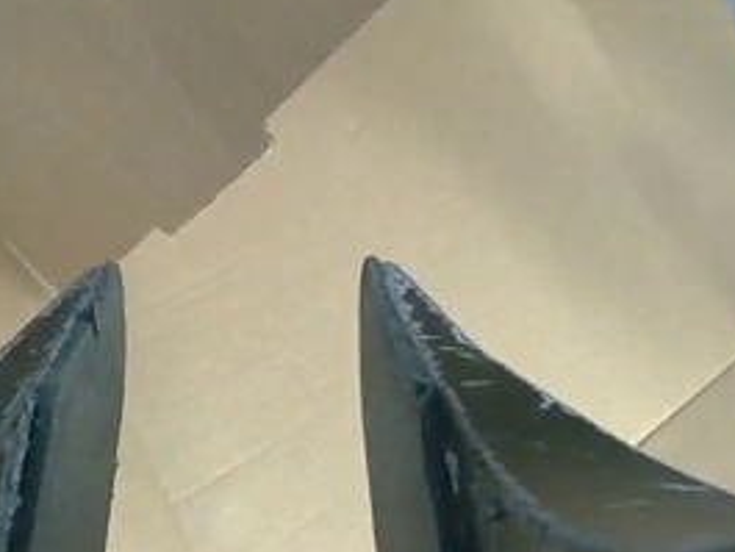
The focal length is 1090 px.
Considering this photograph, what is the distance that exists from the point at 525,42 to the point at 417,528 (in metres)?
0.334

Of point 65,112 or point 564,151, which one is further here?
point 564,151

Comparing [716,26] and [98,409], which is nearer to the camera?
[98,409]

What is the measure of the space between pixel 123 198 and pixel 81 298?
0.337 feet

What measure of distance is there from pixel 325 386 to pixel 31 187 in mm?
114

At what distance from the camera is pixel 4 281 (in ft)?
0.914

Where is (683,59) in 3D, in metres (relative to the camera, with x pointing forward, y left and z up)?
(0.465, -0.132, 0.092)

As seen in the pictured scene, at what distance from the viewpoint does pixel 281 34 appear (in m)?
0.169

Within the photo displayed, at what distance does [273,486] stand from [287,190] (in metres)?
0.089

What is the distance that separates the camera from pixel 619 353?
397 millimetres

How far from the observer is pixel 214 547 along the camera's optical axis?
295mm

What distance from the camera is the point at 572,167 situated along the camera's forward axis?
0.411 m

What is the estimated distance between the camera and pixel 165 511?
290 mm

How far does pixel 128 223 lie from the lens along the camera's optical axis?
0.234 m

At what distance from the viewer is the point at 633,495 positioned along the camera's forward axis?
78 mm

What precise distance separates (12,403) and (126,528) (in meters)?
0.198

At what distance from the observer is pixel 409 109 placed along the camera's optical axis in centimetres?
37.4

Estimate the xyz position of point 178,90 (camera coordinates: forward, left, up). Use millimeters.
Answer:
(194, 34, 34)

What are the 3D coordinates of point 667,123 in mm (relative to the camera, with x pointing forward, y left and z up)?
(447, -120, 62)

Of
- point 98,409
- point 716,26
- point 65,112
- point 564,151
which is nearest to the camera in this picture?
point 98,409

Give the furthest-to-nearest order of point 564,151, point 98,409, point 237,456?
point 564,151 > point 237,456 > point 98,409

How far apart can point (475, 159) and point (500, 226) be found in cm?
2.5

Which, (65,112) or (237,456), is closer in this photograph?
(65,112)
